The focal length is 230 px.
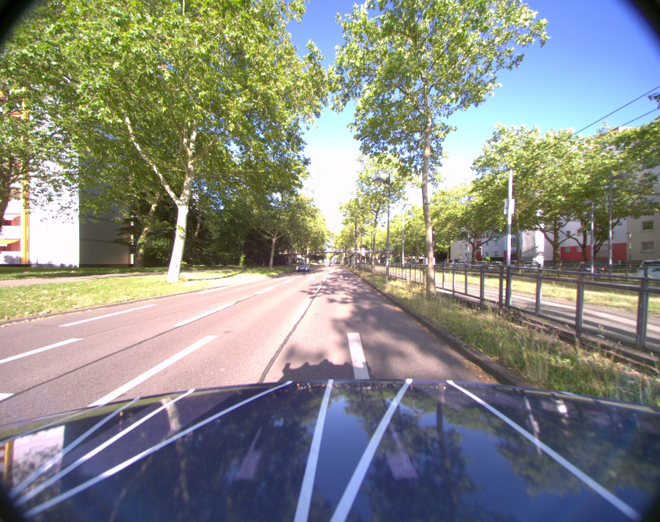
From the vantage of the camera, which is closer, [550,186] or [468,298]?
[468,298]

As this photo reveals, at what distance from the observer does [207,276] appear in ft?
63.4

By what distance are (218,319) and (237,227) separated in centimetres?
3383

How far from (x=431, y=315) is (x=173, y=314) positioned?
8.11 m

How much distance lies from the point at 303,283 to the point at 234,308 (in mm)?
9349

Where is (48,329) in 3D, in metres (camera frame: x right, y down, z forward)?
(-7.56, 1.77, 6.20)

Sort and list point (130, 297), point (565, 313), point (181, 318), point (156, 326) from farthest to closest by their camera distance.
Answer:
point (130, 297) > point (181, 318) > point (156, 326) > point (565, 313)

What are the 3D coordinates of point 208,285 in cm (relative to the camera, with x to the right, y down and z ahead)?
(-774, 138, 1457)

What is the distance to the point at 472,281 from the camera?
1562 cm

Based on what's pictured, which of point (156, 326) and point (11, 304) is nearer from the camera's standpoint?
point (156, 326)

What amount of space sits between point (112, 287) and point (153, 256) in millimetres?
17698

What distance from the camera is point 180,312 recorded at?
8.21 metres

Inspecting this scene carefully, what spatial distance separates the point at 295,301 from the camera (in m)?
10.1

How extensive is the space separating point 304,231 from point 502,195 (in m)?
29.3

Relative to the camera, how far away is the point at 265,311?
26.3 feet

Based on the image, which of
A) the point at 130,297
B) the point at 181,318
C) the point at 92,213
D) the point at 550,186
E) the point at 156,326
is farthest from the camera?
the point at 92,213

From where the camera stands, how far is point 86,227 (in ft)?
88.4

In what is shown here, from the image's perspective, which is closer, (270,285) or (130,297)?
(130,297)

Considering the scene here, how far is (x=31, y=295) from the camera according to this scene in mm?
8613

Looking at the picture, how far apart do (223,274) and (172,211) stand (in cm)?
1524

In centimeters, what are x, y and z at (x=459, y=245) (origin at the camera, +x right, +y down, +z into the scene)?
(3920, -554, 7088)

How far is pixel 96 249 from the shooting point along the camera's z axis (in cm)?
2818

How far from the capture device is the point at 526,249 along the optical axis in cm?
4376
